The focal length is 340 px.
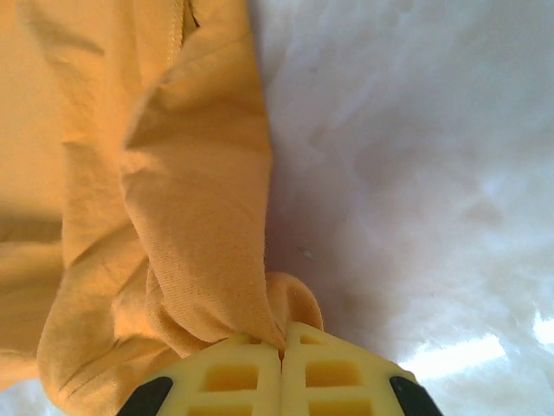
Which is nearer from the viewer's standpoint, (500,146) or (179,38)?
(500,146)

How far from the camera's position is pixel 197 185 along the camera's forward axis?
123mm

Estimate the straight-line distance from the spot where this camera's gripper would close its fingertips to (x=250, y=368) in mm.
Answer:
24

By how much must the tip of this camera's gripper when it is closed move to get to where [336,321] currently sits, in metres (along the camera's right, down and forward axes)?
(0.030, 0.021, 0.080)

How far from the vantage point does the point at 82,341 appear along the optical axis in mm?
168

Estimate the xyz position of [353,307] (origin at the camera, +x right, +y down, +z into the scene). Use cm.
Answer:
(3.8, 4.7, 16.9)

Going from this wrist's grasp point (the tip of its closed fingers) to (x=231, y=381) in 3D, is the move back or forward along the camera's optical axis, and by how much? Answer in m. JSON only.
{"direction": "back", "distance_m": 0.021}

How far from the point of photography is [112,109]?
208 millimetres

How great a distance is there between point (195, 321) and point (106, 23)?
201 millimetres

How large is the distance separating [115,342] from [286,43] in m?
0.170

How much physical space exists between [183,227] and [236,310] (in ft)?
0.113

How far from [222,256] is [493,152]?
4.50 inches

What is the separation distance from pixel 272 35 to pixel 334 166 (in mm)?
73

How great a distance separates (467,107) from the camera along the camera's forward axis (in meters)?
0.136

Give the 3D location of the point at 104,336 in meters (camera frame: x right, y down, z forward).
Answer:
(-0.087, 0.063, 0.170)

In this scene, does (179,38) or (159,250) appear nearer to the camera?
(159,250)

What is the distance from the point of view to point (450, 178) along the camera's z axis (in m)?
0.143

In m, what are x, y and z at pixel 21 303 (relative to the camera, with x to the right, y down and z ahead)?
(-0.188, 0.067, 0.247)

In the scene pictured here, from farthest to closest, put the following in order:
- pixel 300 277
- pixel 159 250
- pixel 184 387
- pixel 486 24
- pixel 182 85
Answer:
pixel 300 277
pixel 182 85
pixel 486 24
pixel 159 250
pixel 184 387

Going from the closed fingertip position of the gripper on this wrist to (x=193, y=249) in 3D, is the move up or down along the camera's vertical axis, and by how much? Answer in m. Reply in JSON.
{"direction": "up", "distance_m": 0.024}

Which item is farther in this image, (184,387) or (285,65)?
(285,65)

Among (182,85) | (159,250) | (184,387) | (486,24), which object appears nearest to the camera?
(184,387)

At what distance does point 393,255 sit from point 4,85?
0.309 m

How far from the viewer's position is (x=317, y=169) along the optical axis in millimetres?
167

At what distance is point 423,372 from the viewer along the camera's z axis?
0.158m

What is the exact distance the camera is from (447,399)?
0.508 feet

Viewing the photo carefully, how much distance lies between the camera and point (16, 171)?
0.271 meters
